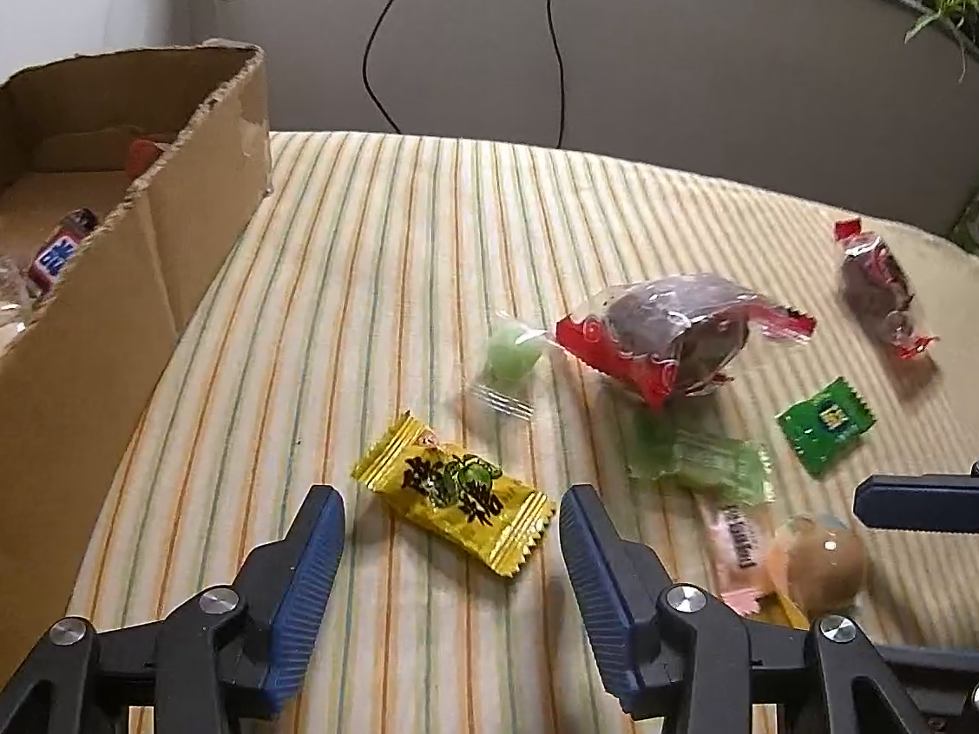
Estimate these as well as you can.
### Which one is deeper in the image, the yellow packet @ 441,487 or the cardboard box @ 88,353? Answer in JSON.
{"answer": "yellow packet"}

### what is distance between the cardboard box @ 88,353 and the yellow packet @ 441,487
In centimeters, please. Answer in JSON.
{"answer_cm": 8.9}

